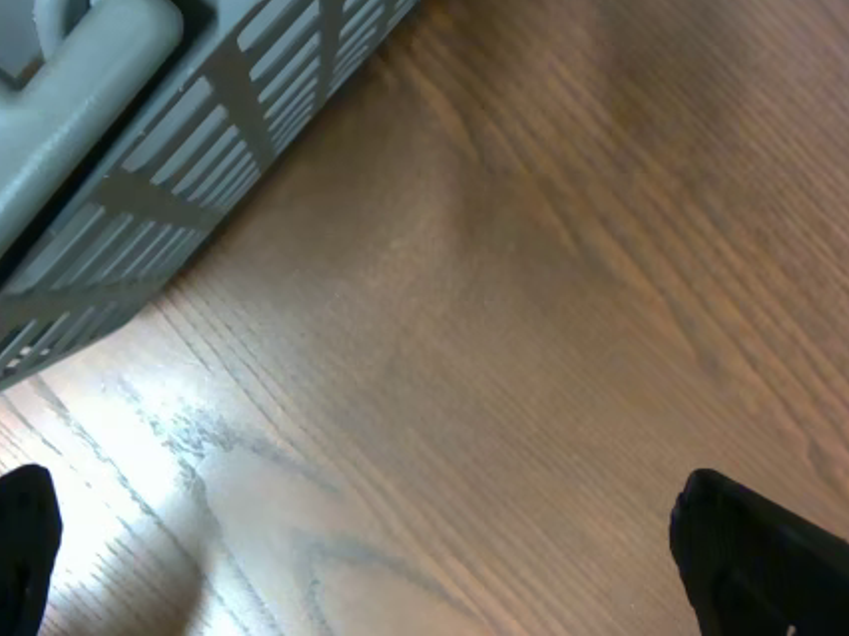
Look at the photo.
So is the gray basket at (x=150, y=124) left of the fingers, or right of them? left
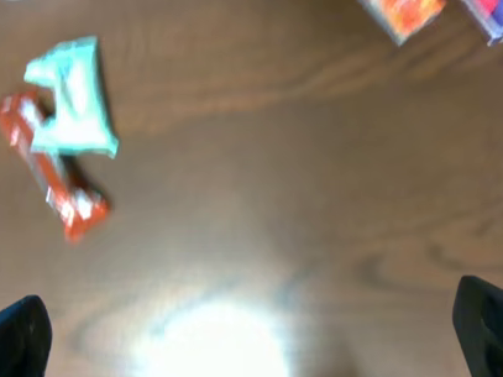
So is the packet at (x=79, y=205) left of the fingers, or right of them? left
